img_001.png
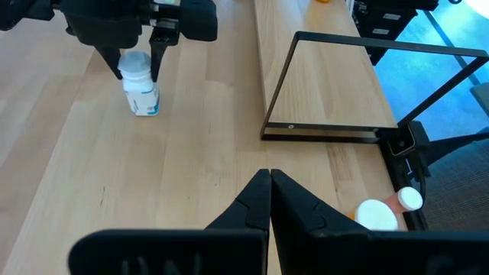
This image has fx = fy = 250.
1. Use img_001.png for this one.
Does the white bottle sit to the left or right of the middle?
left
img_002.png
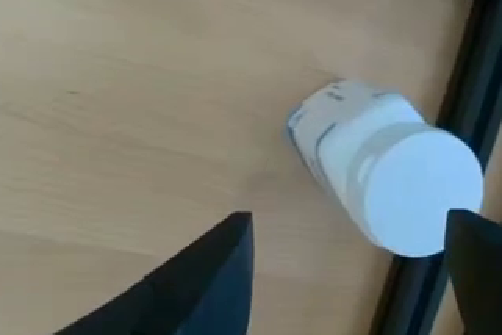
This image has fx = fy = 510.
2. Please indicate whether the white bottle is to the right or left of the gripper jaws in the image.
right
